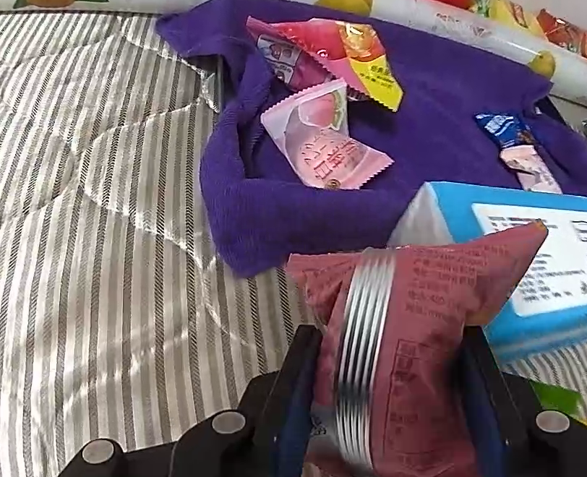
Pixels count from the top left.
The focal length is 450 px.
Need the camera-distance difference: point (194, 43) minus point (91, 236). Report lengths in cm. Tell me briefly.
7.7cm farther.

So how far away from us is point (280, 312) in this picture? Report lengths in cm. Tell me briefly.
Approximately 21.8cm.

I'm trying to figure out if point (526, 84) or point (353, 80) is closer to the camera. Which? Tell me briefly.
Point (353, 80) is the nearer one.

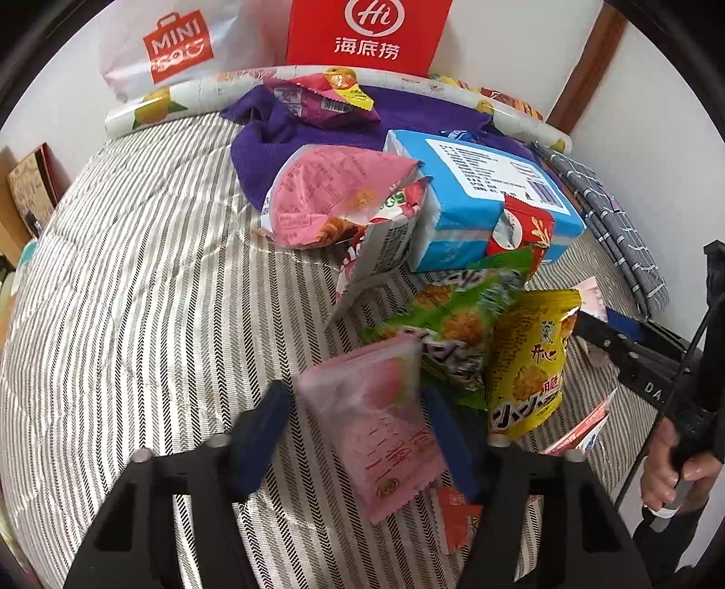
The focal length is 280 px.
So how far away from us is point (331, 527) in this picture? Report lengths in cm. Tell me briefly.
Approximately 9.6cm.

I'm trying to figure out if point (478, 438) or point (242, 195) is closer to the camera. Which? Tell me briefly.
Point (478, 438) is the nearer one.

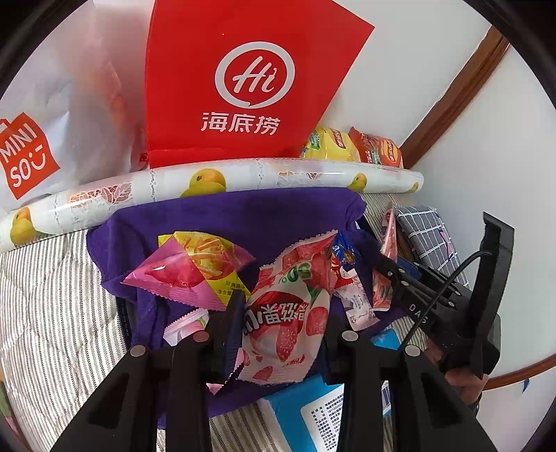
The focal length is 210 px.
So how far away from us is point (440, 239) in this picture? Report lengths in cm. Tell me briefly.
Approximately 39.3cm.

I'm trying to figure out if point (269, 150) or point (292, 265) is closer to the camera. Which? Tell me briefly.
Point (292, 265) is the nearer one.

